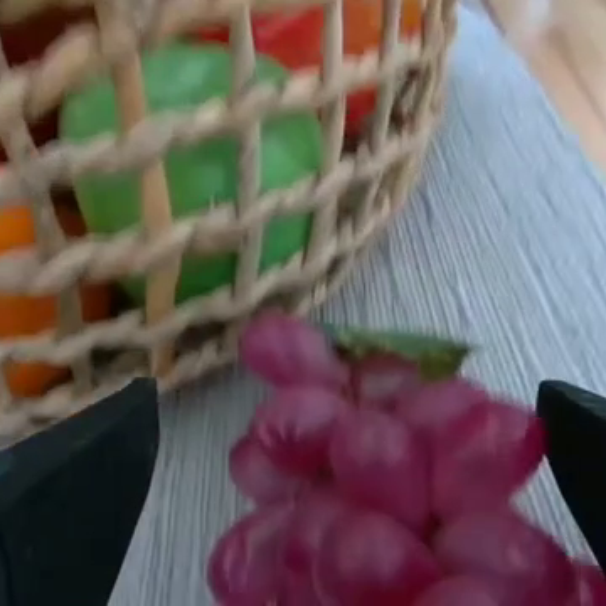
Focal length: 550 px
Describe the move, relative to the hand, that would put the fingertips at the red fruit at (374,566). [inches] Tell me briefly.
The red fruit at (374,566) is 0.0 in to the right, 0.5 in down and 1.2 in back.

